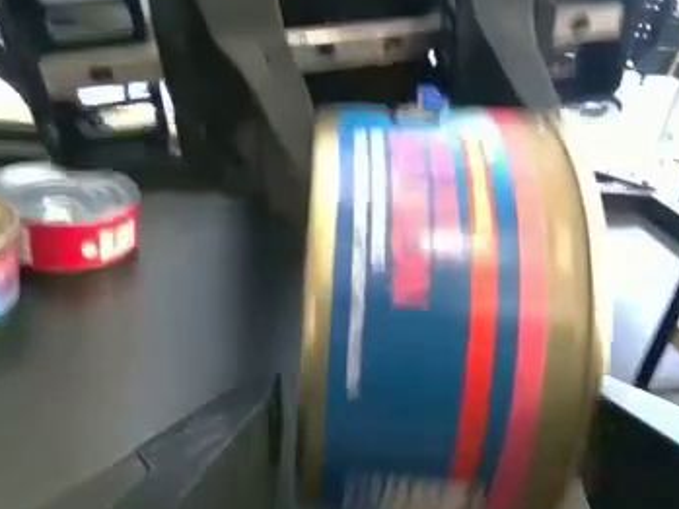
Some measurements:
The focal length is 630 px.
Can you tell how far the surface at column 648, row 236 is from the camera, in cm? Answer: Maybe 56 centimeters.
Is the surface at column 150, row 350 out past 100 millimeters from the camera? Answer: yes
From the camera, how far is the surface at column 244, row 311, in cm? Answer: Around 36 centimeters.
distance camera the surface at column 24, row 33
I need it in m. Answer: It's 0.17 meters away.
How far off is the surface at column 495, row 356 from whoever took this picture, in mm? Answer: About 88 millimeters from the camera.
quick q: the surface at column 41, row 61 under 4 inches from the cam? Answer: no
